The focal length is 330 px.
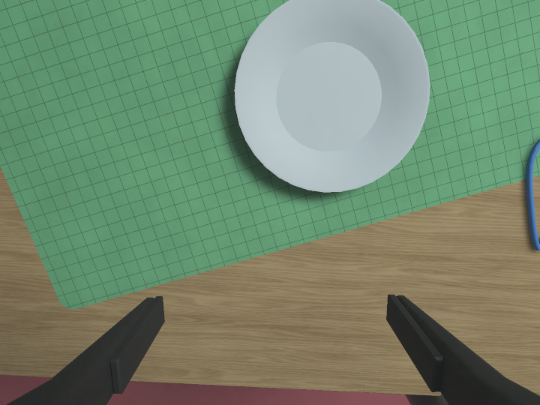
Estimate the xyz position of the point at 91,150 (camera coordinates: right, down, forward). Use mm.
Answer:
(-195, -57, 357)

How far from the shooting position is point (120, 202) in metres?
0.367

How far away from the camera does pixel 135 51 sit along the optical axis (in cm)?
34.0

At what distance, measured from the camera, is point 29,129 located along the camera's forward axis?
35.3 centimetres

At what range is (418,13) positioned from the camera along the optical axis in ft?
1.103

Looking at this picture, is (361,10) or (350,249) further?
(350,249)

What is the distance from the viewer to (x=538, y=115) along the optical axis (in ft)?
1.162

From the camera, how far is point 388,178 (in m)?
0.365

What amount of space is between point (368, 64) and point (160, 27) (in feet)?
0.717

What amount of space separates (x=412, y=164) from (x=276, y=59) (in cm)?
18.5

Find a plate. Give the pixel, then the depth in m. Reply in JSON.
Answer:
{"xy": [332, 92], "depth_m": 0.345}

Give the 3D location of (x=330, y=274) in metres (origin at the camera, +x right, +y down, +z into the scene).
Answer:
(0.071, 0.085, 0.384)

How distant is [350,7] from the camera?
0.319 m

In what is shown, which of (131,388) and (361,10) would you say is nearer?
(361,10)

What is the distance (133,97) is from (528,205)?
0.450m

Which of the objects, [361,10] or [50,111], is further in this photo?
[50,111]

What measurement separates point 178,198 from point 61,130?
0.143m

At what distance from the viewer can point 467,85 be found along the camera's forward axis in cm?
34.8
